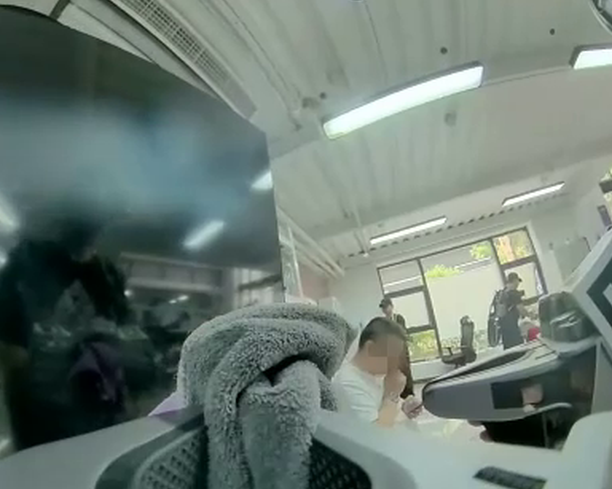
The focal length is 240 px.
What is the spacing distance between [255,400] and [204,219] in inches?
15.15

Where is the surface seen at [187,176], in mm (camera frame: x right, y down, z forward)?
(-207, -130, 400)

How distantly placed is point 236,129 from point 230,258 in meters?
0.348

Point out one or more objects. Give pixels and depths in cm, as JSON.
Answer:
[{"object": "bunched cloth", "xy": [257, 416], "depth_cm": 7.1}]

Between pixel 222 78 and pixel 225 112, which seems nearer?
pixel 225 112

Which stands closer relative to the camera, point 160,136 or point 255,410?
point 255,410

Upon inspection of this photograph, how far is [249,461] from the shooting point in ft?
0.218

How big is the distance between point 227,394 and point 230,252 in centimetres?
37.7

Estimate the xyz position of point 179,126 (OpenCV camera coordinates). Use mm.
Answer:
(-234, -240, 417)

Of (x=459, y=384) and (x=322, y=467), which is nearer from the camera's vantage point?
(x=322, y=467)

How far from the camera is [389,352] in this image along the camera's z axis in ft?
3.444

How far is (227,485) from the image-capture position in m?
0.063

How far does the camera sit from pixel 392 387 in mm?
1020

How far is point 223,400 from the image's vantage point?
7.4 cm

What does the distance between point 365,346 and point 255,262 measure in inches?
33.21

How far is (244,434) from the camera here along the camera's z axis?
0.229 ft

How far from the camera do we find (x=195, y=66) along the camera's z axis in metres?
1.154

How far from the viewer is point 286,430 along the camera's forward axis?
0.070 m
